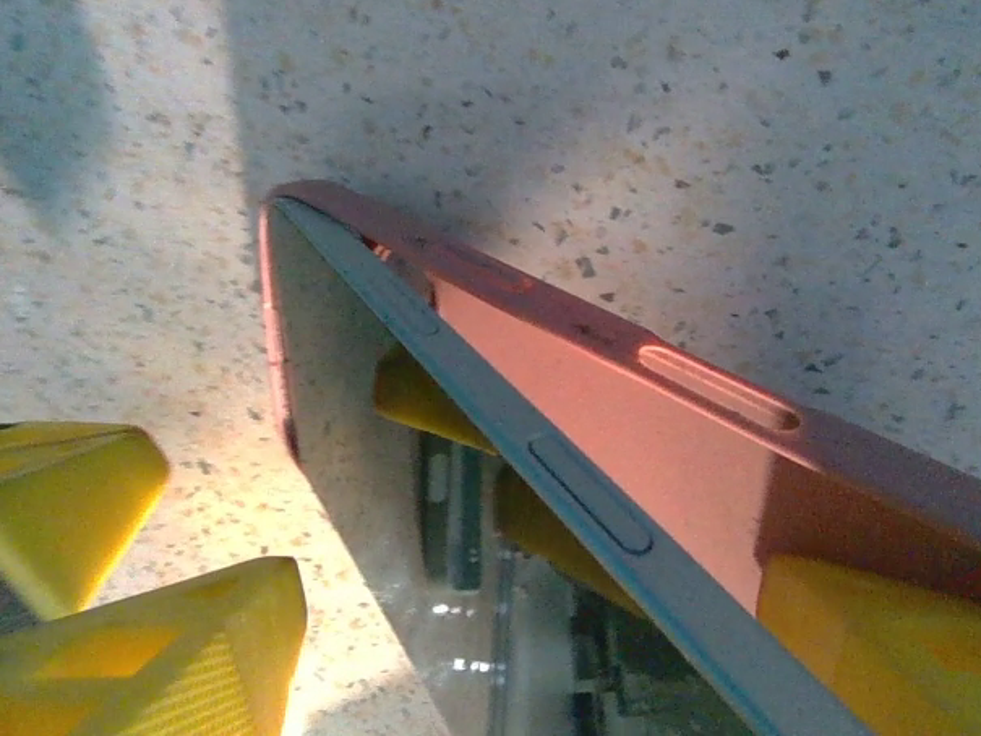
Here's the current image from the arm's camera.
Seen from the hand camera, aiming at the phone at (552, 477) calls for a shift up.
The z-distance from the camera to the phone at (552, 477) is 71 millimetres.
